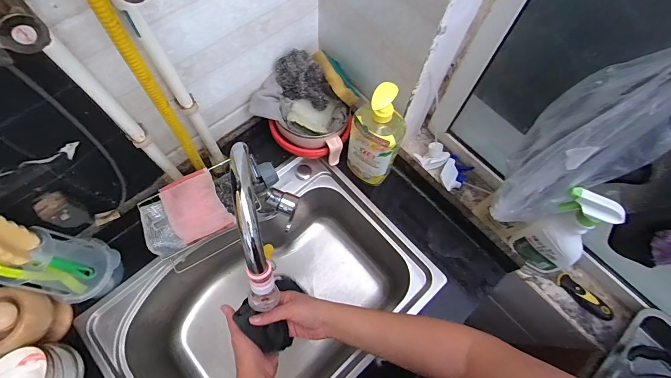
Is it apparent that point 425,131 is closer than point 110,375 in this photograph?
No

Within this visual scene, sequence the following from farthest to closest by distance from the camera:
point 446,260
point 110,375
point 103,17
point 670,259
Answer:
point 446,260
point 110,375
point 670,259
point 103,17

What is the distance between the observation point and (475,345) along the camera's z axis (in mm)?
406

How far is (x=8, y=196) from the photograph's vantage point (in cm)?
47.8

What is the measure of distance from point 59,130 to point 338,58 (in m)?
0.491

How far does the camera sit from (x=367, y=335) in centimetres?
46.4

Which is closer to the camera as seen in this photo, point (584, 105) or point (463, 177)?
point (584, 105)

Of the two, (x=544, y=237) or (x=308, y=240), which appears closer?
(x=544, y=237)

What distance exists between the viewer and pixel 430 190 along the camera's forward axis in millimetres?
721

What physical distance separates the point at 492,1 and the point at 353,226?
0.587 metres

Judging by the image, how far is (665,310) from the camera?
2.067ft

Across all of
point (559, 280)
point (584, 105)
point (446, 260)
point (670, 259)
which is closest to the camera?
point (584, 105)

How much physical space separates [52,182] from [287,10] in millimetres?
463

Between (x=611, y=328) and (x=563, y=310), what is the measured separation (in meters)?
0.092

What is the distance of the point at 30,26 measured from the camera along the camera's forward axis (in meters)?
0.253

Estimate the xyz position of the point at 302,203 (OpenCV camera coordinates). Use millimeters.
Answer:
(-79, 35, 828)

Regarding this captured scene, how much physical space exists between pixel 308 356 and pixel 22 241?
59.3cm

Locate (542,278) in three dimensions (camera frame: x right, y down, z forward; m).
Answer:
(0.422, 0.183, 0.691)

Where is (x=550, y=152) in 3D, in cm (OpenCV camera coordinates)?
(30.5, -5.1, 48.3)

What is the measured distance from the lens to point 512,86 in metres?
0.965

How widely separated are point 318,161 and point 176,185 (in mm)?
313

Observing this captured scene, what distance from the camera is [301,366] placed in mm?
792

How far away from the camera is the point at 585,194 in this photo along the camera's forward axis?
49.7 cm
